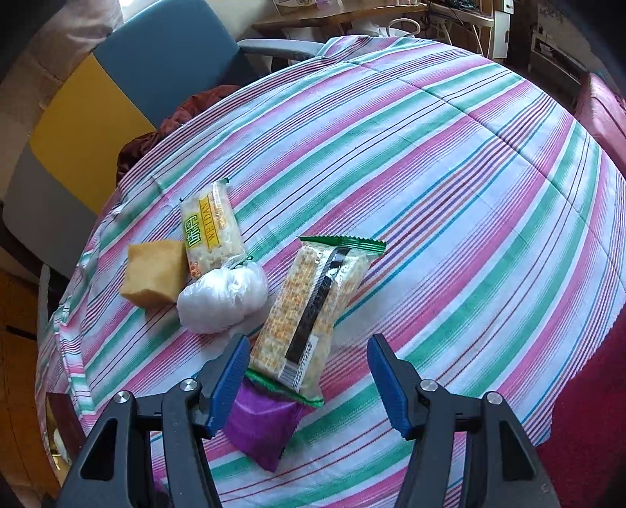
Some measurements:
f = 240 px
the spot at pixel (x=258, y=75) rearward offset from the spot at pixel (x=263, y=272): 17 in
distance from camera to the spot at pixel (x=413, y=343): 5 in
the spot at pixel (x=225, y=443) distance from lens: 6 in
distant one of the spot at pixel (x=380, y=192), the spot at pixel (x=197, y=415): the spot at pixel (x=380, y=192)
the spot at pixel (x=214, y=260) range from camera: 7 in
straight-line distance the spot at pixel (x=225, y=443) to the spot at pixel (x=258, y=75): 37 in
real distance the spot at pixel (x=380, y=192) to the spot at pixel (x=413, y=343): 5 in
